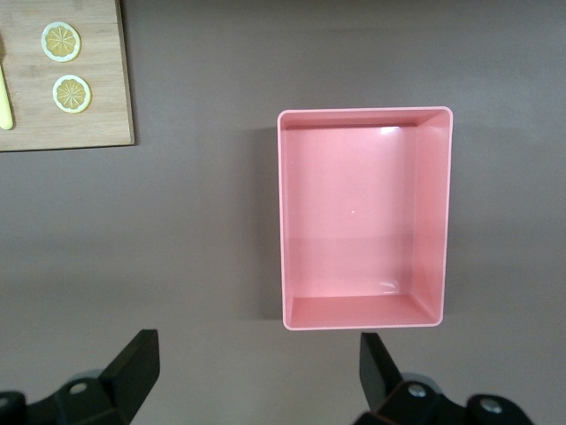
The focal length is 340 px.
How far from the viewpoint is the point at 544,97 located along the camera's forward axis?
0.558 metres

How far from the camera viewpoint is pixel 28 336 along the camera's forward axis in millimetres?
622

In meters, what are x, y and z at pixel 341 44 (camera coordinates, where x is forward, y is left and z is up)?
(0.545, -0.091, 0.271)

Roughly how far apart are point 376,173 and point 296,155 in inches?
5.44

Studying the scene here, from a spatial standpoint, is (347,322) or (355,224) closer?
(347,322)

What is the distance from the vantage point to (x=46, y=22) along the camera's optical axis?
1.725ft

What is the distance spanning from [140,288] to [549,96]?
2.523ft

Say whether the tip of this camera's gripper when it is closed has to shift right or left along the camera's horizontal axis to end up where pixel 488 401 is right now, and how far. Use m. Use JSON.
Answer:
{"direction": "right", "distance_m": 0.069}

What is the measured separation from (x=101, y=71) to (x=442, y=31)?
21.55 inches

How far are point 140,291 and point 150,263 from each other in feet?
0.189

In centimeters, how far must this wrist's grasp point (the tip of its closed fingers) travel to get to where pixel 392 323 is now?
40.8

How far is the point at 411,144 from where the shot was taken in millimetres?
572

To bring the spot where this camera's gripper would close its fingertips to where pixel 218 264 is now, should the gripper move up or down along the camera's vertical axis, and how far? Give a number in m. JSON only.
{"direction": "down", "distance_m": 0.029}

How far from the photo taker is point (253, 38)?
543 millimetres

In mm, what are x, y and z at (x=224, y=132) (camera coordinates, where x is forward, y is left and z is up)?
(567, 101, 135)

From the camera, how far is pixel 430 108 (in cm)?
46.7

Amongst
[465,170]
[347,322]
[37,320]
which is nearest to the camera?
[347,322]

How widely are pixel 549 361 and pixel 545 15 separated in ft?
1.977

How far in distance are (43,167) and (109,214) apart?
132 millimetres

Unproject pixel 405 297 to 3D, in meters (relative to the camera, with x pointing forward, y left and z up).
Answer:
(0.604, -0.213, -0.147)

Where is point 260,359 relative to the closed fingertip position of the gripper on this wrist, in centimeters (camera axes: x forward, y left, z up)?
(46.9, 3.5, -20.9)

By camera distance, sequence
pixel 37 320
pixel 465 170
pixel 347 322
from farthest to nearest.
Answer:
pixel 37 320 → pixel 465 170 → pixel 347 322

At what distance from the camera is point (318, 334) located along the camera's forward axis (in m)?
0.626

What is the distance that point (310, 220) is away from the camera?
1.942 ft

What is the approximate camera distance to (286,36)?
0.543 meters

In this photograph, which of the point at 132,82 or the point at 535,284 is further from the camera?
the point at 535,284
